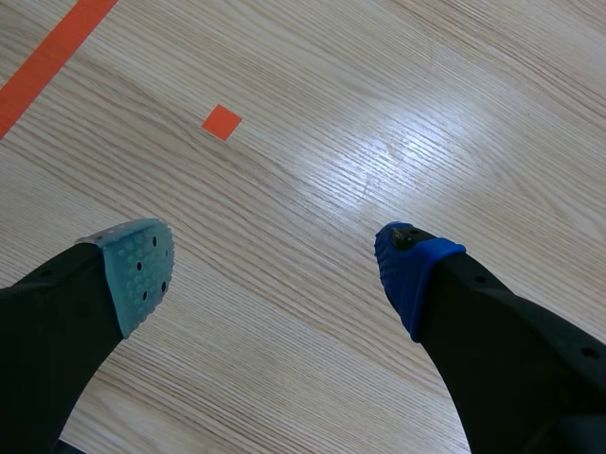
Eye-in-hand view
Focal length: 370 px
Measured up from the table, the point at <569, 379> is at 18.8 cm.
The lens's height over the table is 24.4 cm.
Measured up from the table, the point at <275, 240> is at 0.0 cm.
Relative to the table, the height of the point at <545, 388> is 18.3 cm.
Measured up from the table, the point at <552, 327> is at 18.2 cm.
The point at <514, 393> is 17.5 cm above the table.
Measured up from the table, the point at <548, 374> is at 18.4 cm.
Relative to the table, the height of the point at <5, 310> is 16.7 cm.
